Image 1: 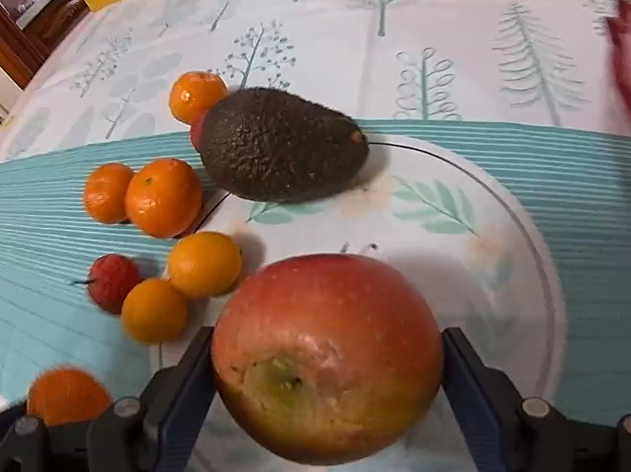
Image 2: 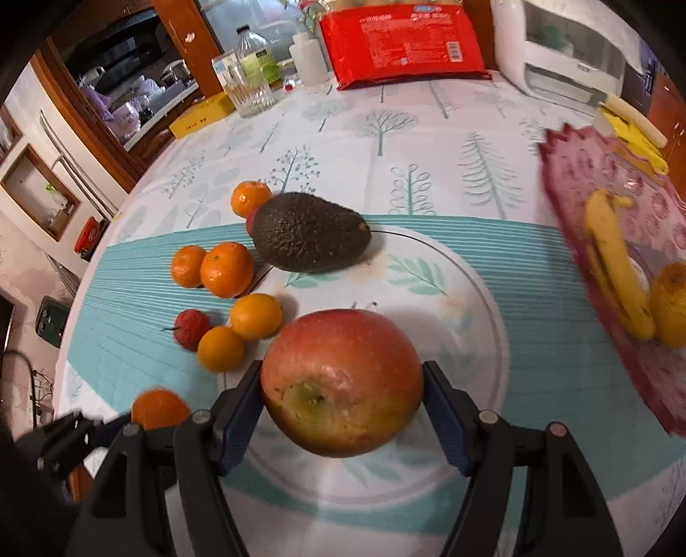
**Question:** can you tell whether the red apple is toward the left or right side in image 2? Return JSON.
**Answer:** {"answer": "left"}

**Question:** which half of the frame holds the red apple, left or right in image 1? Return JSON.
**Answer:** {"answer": "left"}

